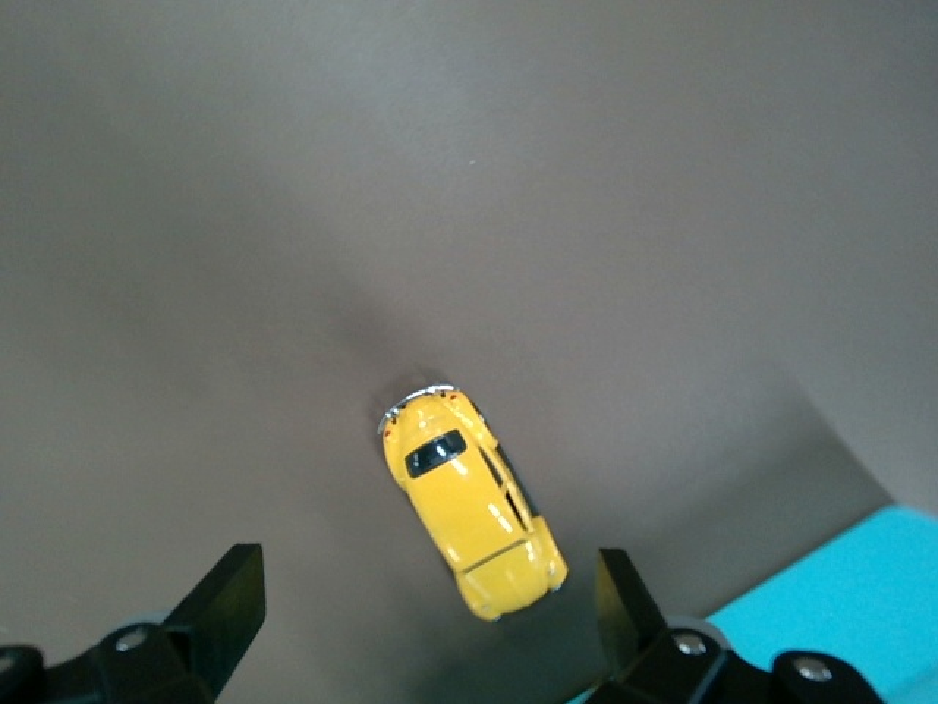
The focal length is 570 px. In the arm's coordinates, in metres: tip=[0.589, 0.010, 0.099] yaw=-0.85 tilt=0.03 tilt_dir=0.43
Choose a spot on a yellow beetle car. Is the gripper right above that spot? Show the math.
Yellow beetle car: at (444, 455)
Going straight down, the gripper lands at: (443, 484)
Error right in the image ≈ 0.001 m
Error up in the image ≈ 0.012 m
Image right, in the arm's axes = (cos(yaw), sin(yaw)) = (cos(-0.85), sin(-0.85)) = (0.660, -0.751)
Image up, in the arm's axes = (-sin(yaw), cos(yaw)) = (0.751, 0.660)
Move = error right · image right + error up · image up = 0.001 · (0.660, -0.751) + 0.012 · (0.751, 0.660) = (0.010, 0.007) m
Goal = tip + move = (0.589, 0.010) + (0.010, 0.007) = (0.599, 0.017) m
Length of the move = √(0.010² + 0.007²) = 0.012 m
Lined up (within 0.02 m)? 0.012 < 0.02, so yes
